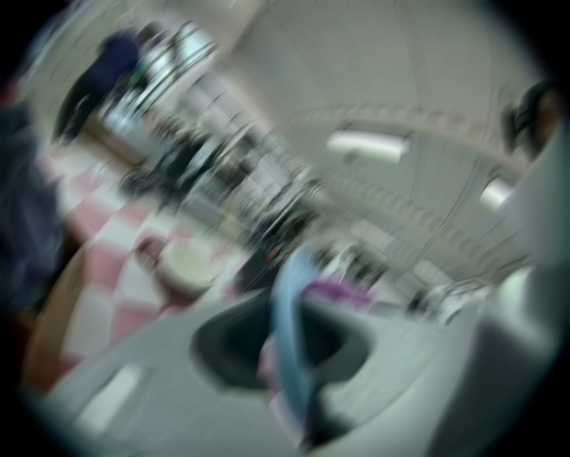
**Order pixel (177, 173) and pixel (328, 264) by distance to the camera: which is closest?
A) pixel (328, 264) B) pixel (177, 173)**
B) pixel (177, 173)

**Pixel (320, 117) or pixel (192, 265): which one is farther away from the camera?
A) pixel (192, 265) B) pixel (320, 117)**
B) pixel (320, 117)

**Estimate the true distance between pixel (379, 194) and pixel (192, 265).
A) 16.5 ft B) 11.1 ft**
B) 11.1 ft

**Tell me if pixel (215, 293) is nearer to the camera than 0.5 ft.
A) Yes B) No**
B) No

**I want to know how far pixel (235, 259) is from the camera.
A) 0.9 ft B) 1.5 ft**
B) 1.5 ft

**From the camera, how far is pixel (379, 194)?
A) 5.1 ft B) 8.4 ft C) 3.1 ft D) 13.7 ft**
B) 8.4 ft

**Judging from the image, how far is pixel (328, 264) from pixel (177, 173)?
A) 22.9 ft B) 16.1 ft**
B) 16.1 ft

